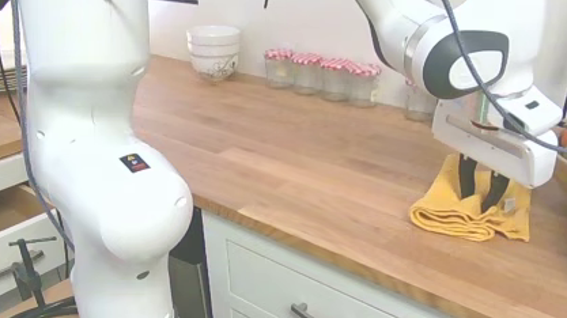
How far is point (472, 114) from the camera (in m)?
0.72
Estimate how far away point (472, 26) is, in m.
0.62
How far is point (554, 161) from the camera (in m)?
0.70
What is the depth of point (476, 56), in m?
0.62
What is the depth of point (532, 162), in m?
0.69
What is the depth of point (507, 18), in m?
0.62
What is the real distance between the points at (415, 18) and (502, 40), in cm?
11.0
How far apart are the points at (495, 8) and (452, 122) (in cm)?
20.7
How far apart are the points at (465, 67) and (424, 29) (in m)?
0.07
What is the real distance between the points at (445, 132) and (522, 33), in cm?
20.6
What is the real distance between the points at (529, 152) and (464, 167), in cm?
13.8
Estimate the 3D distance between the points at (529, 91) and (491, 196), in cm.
16.8
